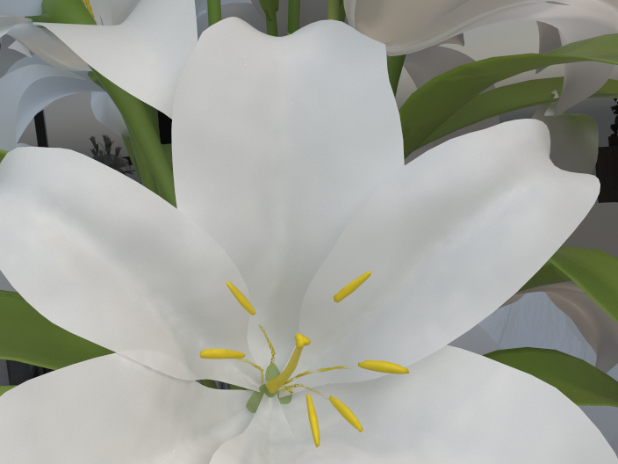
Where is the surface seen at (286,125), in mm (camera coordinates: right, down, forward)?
(-7, -34, 245)

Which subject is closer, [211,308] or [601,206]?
[211,308]

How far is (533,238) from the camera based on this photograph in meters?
0.22

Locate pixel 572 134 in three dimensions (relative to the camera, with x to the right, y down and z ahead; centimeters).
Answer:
(13, -5, 41)

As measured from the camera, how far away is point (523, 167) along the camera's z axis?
23 cm

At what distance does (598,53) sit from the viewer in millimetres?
278

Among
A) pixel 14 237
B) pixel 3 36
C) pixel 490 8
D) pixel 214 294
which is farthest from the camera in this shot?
pixel 3 36

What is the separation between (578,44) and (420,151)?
20 centimetres

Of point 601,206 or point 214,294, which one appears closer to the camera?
point 214,294

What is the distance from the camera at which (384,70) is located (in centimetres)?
24

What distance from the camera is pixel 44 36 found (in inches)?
12.0

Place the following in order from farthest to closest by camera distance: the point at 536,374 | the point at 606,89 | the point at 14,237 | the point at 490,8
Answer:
1. the point at 606,89
2. the point at 536,374
3. the point at 490,8
4. the point at 14,237

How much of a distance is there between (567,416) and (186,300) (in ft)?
0.37

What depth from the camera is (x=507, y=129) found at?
0.23 m

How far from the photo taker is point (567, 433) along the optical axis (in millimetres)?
219

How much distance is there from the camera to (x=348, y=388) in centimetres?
26

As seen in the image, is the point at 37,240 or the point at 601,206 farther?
the point at 601,206

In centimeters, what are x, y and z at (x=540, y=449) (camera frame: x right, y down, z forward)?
(6, 6, 22)

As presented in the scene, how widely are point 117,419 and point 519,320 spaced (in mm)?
2354

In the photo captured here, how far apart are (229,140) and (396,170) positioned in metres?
0.05

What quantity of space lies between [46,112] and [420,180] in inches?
138

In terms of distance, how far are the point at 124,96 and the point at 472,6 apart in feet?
0.43

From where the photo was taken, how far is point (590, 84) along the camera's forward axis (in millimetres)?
336
